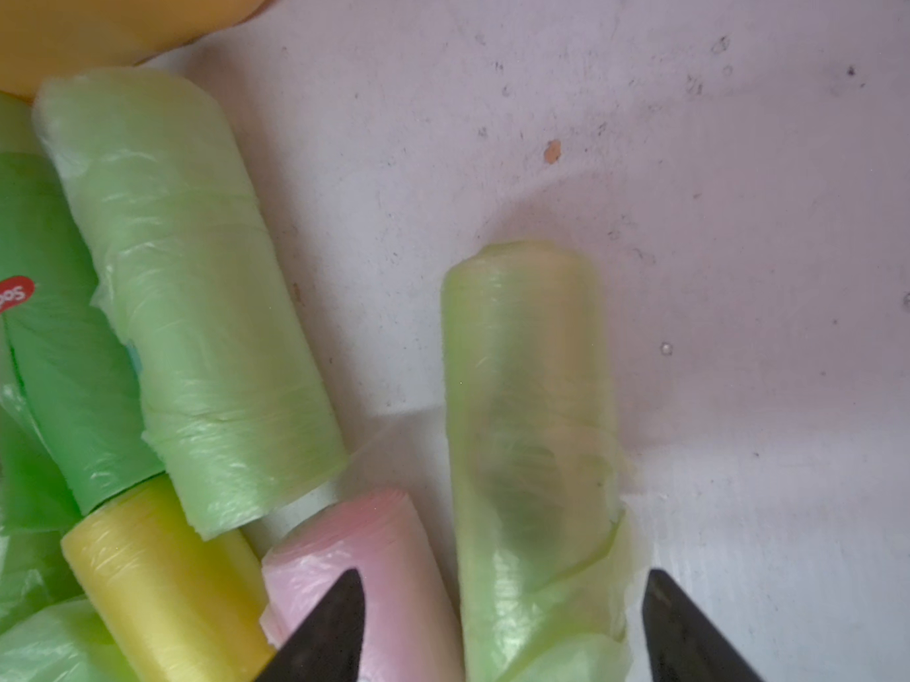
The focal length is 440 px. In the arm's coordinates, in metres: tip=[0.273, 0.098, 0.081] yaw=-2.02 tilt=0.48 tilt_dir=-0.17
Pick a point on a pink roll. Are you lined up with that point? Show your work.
Pink roll: pixel (366, 534)
Spot straight below the gripper: (518, 538)
Gap right in the image ~ -0.047 m
Gap up in the image ~ -0.005 m
Image right, in the arm's axes = (cos(yaw), sin(yaw)) = (cos(-2.02), sin(-2.02)) = (-0.434, -0.901)
Image up, in the arm's axes = (-sin(yaw), cos(yaw)) = (0.901, -0.434)
Move = gap right * image right + gap up * image up = -0.047 * (-0.434, -0.901) + (-0.005) * (0.901, -0.434) = (0.016, 0.045) m
New position = tip + move = (0.273, 0.098) + (0.016, 0.045) = (0.289, 0.143) m
Length of the move = sqrt(0.016**2 + 0.045**2) = 0.048 m
Lined up (within 0.02 m)? 0.048 >= 0.02, so no
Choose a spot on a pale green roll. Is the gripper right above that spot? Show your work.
Pale green roll: pixel (133, 130)
Spot straight below the gripper: (518, 538)
Gap right in the image ~ -0.117 m
Gap up in the image ~ 0.110 m
Image right, in the arm's axes = (cos(yaw), sin(yaw)) = (cos(-2.02), sin(-2.02)) = (-0.434, -0.901)
Image up, in the arm's axes = (-sin(yaw), cos(yaw)) = (0.901, -0.434)
Move = gap right * image right + gap up * image up = -0.117 * (-0.434, -0.901) + 0.110 * (0.901, -0.434) = (0.150, 0.058) m
New position = tip + move = (0.273, 0.098) + (0.150, 0.058) = (0.423, 0.156) m
Length of the move = sqrt(0.150**2 + 0.058**2) = 0.161 m
Lined up (within 0.02 m)? 0.161 >= 0.02, so no
